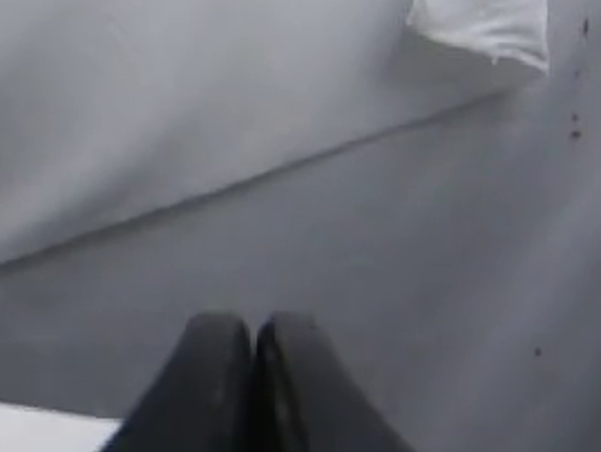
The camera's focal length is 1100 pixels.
Q: i need the depth for pixel 179,390
Use m. A rough figure will do. Tell me briefly.
A: Its depth is about 0.1 m.
Q: i need the depth for pixel 380,119
Use m. A rough figure will do. Tell me briefly.
A: Its depth is about 1.2 m.
Q: i need the depth for pixel 441,32
Use m. A rough figure will do. Tell me briefly.
A: Its depth is about 1.2 m.
